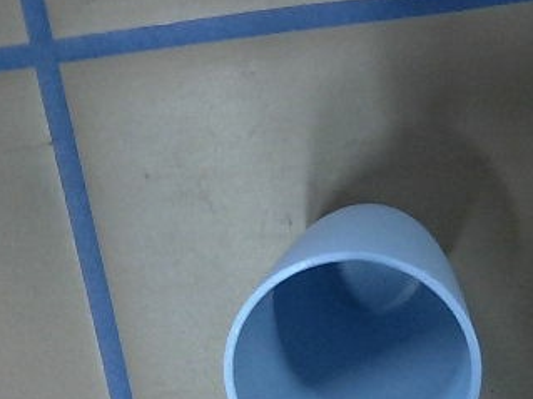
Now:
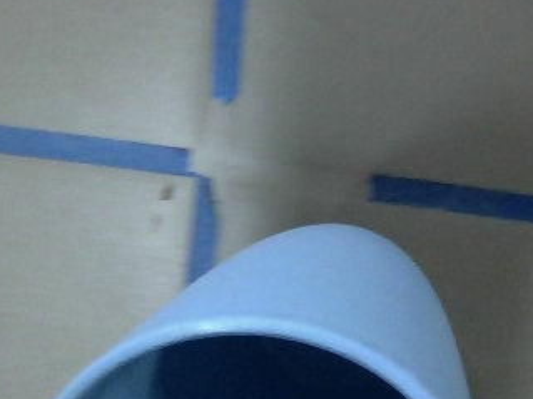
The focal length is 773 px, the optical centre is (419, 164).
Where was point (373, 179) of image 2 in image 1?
out of view
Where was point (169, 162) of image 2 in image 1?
out of view
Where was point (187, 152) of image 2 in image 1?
out of view
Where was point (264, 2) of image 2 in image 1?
out of view
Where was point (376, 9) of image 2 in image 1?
out of view
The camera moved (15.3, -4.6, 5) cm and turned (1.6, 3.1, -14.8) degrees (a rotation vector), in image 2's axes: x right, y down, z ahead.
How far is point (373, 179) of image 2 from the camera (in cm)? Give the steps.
Match in image 1: out of view, so can't triangulate
Estimated depth ≈ 27.0 cm
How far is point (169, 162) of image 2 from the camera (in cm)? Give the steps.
Match in image 1: out of view, so can't triangulate
Estimated depth ≈ 26.9 cm
